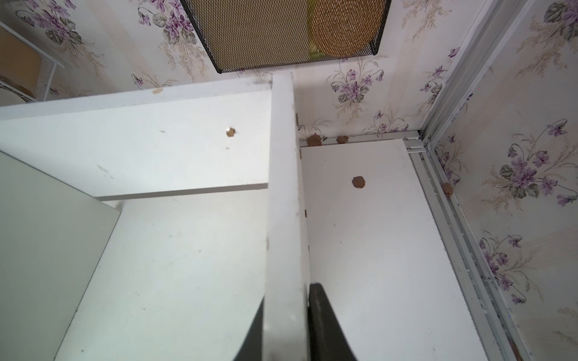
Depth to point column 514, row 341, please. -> 14.0 inches
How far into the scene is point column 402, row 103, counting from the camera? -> 19.7 inches
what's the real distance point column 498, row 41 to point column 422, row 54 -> 4.5 inches
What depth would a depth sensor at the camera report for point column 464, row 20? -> 14.3 inches
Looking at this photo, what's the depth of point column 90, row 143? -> 5.1 inches
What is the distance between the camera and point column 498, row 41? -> 14.1 inches
